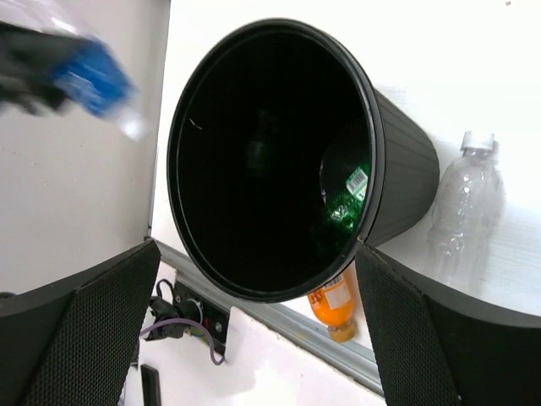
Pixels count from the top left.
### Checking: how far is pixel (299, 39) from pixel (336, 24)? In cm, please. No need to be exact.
Around 31 cm, point to point.

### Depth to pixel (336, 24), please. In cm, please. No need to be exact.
I'd estimate 51 cm.

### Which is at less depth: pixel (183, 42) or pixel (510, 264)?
It's pixel (510, 264).

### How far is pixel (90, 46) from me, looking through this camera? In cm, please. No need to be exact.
It's roughly 36 cm from the lens.

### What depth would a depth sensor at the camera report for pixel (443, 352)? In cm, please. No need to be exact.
I'd estimate 7 cm.

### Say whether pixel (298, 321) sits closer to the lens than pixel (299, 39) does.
No.

